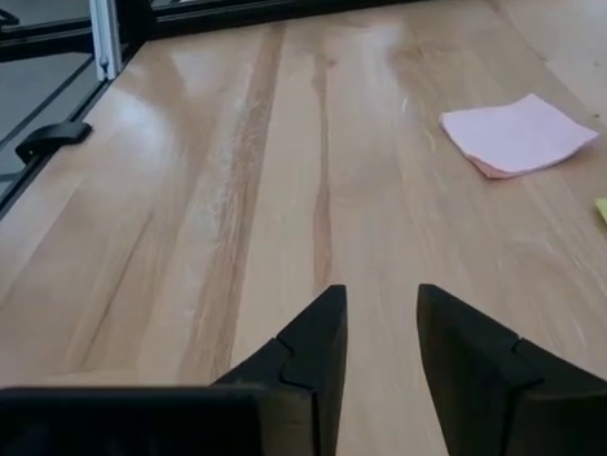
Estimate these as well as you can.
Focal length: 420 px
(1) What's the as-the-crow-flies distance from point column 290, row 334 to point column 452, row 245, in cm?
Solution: About 16.2 centimetres.
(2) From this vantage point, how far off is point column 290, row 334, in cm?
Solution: About 7.5 centimetres.
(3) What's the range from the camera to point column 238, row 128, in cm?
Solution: About 34.5 centimetres.
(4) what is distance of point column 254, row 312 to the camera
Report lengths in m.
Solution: About 0.209 metres.
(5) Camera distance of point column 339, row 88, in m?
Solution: About 0.367 metres.
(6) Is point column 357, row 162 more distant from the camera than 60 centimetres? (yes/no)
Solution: No.
